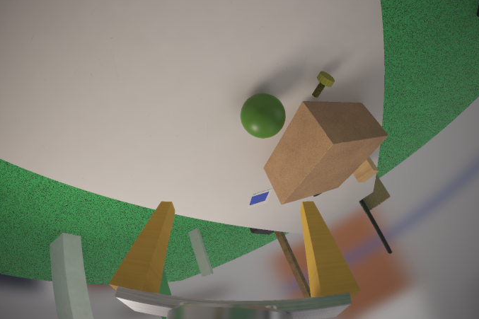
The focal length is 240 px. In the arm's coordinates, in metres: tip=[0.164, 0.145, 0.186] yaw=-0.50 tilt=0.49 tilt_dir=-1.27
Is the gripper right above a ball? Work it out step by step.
Ball: pixel (262, 115)
Spot straight below the gripper: (183, 63)
Gap right in the picture ≈ 0.069 m
Gap up in the picture ≈ -0.065 m
Picture right, in the arm's axes = (cos(yaw), sin(yaw)) = (cos(-0.50), sin(-0.50)) = (0.878, -0.479)
Picture up, in the arm's axes = (-sin(yaw), cos(yaw)) = (0.479, 0.878)
Move = gap right × picture right + gap up × picture up = 0.069 × (0.878, -0.479) + (-0.065) × (0.479, 0.878) = (0.029, -0.090) m
Target = tip + move = (0.164, 0.145) + (0.029, -0.090) = (0.193, 0.055) m
Length of the move = √(0.029² + (-0.090)²) = 0.095 m
Lined up (within 0.02 m)? 0.095 ≥ 0.02, so no
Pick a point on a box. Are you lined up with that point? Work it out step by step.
Box: pixel (322, 148)
Spot straight below the gripper: (183, 63)
Gap right in the picture ≈ 0.148 m
Gap up in the picture ≈ -0.133 m
Picture right, in the arm's axes = (cos(yaw), sin(yaw)) = (cos(-0.50), sin(-0.50)) = (0.878, -0.479)
Picture up, in the arm's axes = (-sin(yaw), cos(yaw)) = (0.479, 0.878)
Move = gap right × picture right + gap up × picture up = 0.148 × (0.878, -0.479) + (-0.133) × (0.479, 0.878) = (0.066, -0.188) m
Target = tip + move = (0.164, 0.145) + (0.066, -0.188) = (0.230, -0.043) m
Length of the move = √(0.066² + (-0.188)²) = 0.199 m
Lined up (within 0.02 m)? 0.199 ≥ 0.02, so no
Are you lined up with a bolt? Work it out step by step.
Bolt: pixel (323, 82)
Spot straight below the gripper: (183, 63)
Gap right in the picture ≈ 0.171 m
Gap up in the picture ≈ -0.066 m
Picture right, in the arm's axes = (cos(yaw), sin(yaw)) = (cos(-0.50), sin(-0.50)) = (0.878, -0.479)
Picture up, in the arm's axes = (-sin(yaw), cos(yaw)) = (0.479, 0.878)
Move = gap right × picture right + gap up × picture up = 0.171 × (0.878, -0.479) + (-0.066) × (0.479, 0.878) = (0.119, -0.140) m
Target = tip + move = (0.164, 0.145) + (0.119, -0.140) = (0.283, 0.005) m
Length of the move = √(0.119² + (-0.140)²) = 0.184 m
Lined up (within 0.02 m)? 0.184 ≥ 0.02, so no
